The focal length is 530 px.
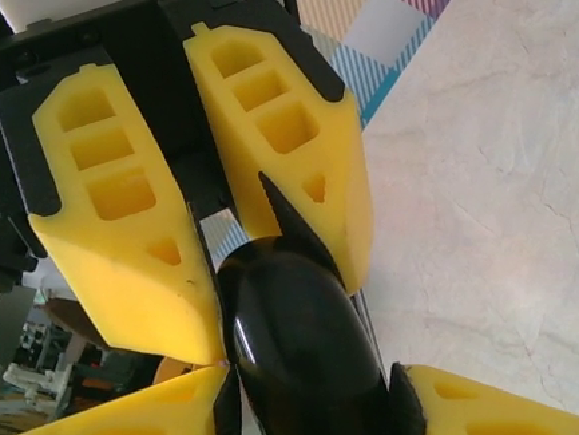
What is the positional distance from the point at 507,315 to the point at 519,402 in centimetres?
36.5

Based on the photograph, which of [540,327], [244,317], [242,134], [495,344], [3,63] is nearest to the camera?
[244,317]

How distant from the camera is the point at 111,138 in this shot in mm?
104

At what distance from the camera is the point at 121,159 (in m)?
0.100

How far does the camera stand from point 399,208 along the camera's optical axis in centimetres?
59.4

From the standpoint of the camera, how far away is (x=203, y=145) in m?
0.154

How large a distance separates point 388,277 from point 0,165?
1.560 feet

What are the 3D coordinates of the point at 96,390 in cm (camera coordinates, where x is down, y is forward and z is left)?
(114.1, 355.8, 127.4)

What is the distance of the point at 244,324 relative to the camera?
0.081 m

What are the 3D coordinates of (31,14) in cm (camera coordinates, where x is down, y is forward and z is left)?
(-5.1, 13.1, 6.5)

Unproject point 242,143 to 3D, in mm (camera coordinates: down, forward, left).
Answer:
(-14, 102, 9)

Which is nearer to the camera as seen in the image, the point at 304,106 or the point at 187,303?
the point at 187,303

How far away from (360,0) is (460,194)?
331 millimetres

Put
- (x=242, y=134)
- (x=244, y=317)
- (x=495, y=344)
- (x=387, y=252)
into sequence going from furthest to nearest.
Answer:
(x=387, y=252) > (x=495, y=344) > (x=242, y=134) > (x=244, y=317)

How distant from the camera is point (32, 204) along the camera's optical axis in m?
0.095

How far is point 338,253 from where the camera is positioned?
9.0 cm

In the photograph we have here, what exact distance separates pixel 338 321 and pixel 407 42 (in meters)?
0.718

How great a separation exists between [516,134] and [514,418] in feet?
1.435

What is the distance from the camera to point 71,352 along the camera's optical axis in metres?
3.510

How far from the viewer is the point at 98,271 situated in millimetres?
91

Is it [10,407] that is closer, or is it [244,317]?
[244,317]

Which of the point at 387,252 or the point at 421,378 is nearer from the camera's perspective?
the point at 421,378

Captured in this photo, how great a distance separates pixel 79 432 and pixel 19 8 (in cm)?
10.8
